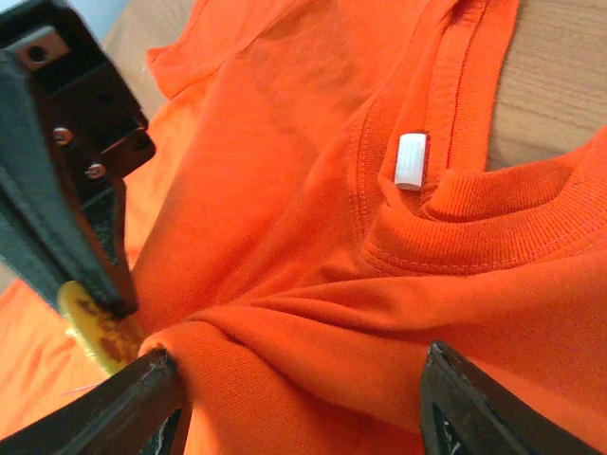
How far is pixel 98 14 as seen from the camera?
604mm

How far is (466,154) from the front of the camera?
0.149 m

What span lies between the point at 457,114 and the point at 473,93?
0.011 metres

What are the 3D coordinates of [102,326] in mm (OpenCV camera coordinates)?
(-53, 27, 97)

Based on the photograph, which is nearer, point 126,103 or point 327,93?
point 126,103

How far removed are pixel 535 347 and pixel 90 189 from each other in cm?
16.5

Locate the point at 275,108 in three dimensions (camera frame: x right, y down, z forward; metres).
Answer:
(-0.018, -0.077, 0.243)

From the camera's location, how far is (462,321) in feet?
0.359

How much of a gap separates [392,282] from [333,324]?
23mm

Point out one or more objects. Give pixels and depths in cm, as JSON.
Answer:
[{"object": "collar", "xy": [475, 209], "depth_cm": 13.7}, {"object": "brooch", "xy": [94, 332], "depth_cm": 9.2}]

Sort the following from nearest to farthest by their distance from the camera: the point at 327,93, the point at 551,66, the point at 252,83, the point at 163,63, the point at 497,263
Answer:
the point at 497,263 → the point at 551,66 → the point at 327,93 → the point at 252,83 → the point at 163,63

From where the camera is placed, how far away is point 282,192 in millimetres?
209

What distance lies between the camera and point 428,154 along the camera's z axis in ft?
0.528

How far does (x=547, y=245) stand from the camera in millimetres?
117

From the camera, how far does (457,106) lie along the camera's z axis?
0.159 m

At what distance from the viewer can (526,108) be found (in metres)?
0.146

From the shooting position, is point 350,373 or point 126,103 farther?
point 126,103

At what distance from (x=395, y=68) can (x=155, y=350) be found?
0.567 feet
